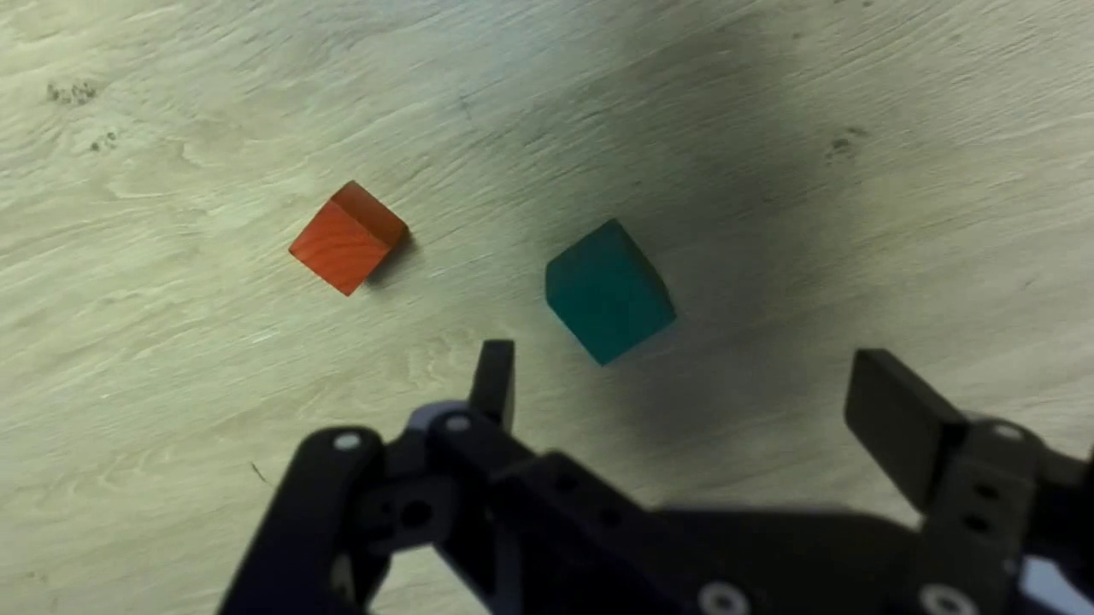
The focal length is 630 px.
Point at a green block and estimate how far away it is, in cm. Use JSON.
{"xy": [609, 294], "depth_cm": 31.9}
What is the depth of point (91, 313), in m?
0.375
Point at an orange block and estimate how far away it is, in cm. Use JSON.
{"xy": [347, 241], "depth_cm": 32.3}
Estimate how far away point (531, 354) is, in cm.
39.1
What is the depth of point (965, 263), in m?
0.366
